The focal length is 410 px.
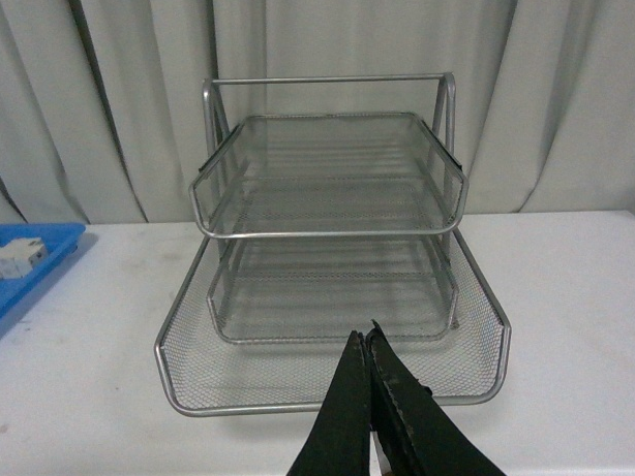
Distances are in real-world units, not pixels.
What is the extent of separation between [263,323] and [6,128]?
498mm

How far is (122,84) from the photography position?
0.581 metres

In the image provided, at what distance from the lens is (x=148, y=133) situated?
2.073 feet

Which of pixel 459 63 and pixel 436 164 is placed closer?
pixel 436 164

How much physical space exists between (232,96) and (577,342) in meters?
0.549

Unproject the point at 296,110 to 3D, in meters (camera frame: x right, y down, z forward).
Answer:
(-0.032, -0.191, 0.621)

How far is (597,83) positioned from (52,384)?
0.784 meters

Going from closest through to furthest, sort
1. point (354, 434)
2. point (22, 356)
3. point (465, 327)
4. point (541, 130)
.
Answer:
1. point (354, 434)
2. point (465, 327)
3. point (22, 356)
4. point (541, 130)

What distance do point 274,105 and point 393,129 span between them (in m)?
0.184

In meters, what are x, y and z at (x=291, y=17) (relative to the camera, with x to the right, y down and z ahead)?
(-0.035, -0.294, 0.549)

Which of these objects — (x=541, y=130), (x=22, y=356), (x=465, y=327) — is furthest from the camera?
(x=541, y=130)

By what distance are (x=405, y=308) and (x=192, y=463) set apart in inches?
11.66

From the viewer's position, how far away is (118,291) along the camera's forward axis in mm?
564

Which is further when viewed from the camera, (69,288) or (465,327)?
(69,288)

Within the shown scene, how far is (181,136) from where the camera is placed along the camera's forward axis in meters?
0.624

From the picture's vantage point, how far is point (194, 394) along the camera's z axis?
28.7cm

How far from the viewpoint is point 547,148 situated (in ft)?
2.136

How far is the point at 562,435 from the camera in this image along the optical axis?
0.361m

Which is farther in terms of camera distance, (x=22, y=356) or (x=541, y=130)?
(x=541, y=130)

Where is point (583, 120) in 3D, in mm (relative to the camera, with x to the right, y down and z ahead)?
(393, -174, 610)

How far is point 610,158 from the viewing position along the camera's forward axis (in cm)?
64.8

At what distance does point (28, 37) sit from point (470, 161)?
0.652m

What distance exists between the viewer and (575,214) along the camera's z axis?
0.722 meters
